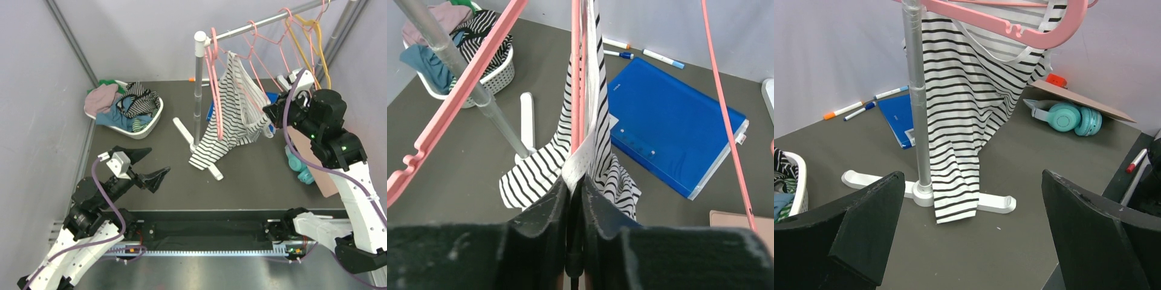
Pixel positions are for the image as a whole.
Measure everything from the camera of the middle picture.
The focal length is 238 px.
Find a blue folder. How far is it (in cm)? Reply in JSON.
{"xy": [671, 127], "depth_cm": 55.5}
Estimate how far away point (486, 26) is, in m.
0.601
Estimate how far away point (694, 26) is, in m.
0.543
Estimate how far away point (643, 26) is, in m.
0.603
